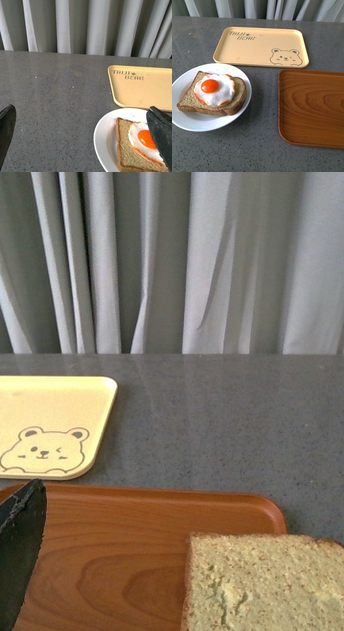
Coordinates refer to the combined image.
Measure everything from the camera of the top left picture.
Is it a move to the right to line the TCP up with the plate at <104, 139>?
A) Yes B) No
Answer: A) Yes
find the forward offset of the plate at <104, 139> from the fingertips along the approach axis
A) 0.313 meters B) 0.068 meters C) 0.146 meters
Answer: C) 0.146 meters
